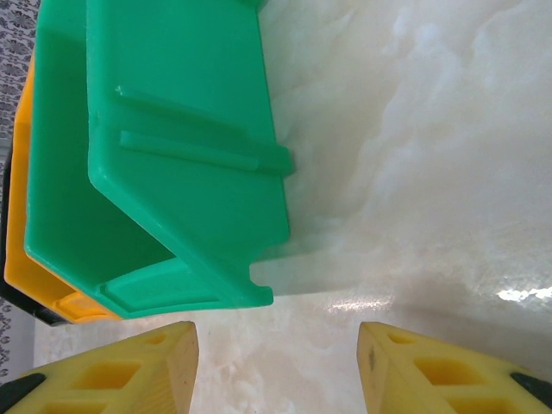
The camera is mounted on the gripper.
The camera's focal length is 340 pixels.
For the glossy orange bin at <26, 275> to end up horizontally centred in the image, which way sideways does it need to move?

right

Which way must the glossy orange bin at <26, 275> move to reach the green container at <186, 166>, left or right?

right

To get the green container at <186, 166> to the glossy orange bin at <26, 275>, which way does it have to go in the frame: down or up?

down

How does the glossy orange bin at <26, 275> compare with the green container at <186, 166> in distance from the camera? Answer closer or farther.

farther

